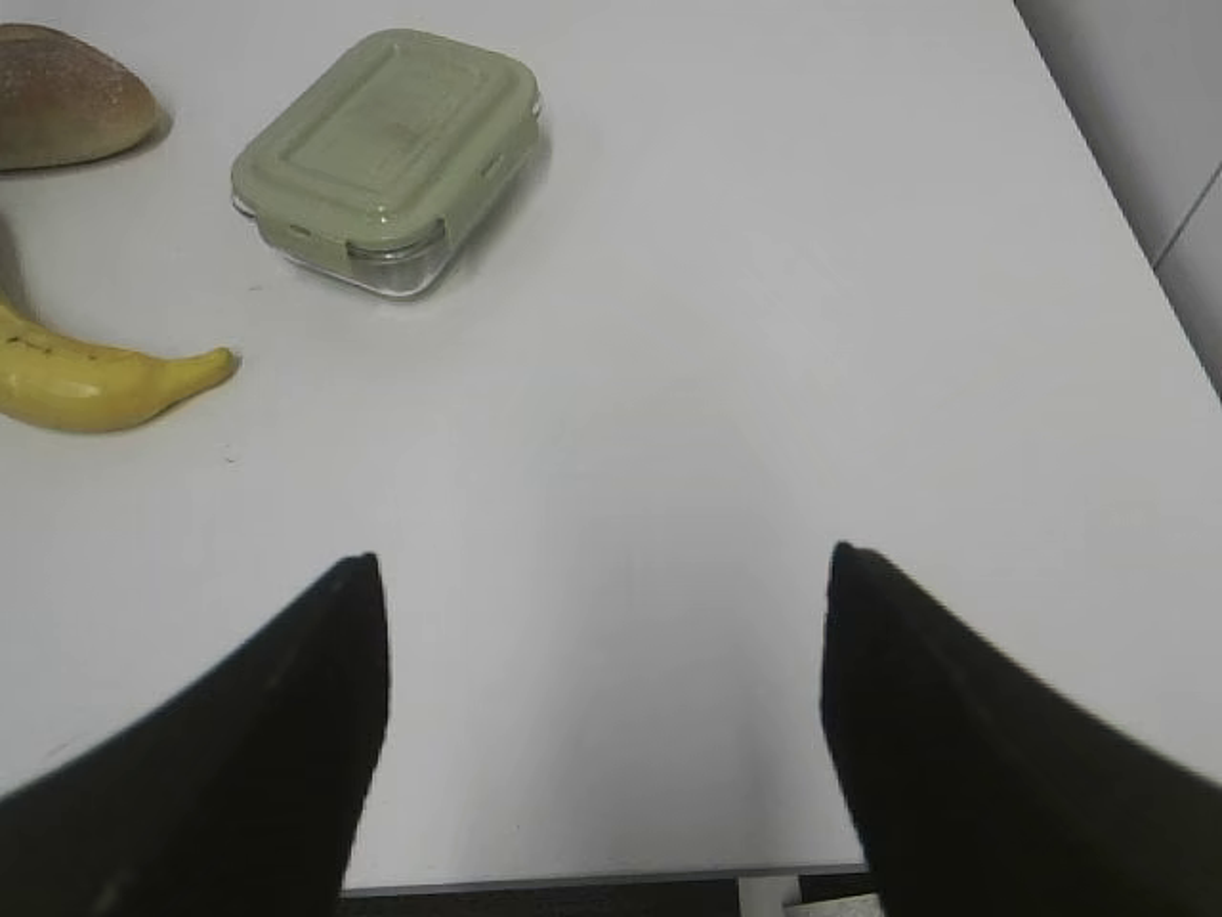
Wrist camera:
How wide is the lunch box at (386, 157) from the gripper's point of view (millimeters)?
106 millimeters
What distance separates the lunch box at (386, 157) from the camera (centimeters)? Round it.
42 centimeters
